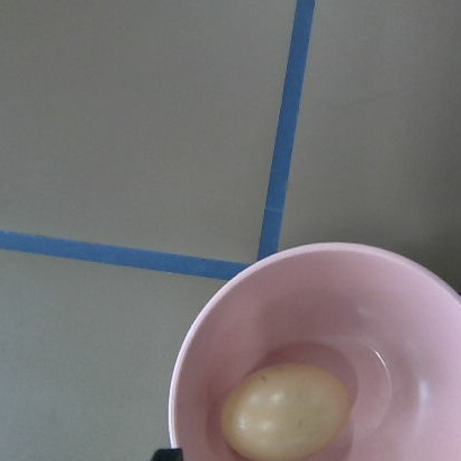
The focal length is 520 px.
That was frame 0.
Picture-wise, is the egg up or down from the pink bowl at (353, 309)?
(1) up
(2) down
(2) down
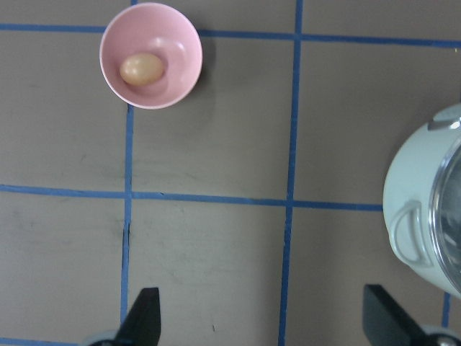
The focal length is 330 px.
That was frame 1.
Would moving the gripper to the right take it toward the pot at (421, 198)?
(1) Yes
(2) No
(1) Yes
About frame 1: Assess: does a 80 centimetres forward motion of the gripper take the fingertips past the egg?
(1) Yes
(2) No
(1) Yes
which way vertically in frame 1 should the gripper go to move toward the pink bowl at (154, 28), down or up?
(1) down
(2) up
(2) up
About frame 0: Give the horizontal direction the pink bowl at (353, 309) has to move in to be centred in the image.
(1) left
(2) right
(1) left
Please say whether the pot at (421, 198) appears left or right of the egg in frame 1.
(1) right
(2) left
(1) right
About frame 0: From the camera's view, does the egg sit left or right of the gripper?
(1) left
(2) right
(1) left
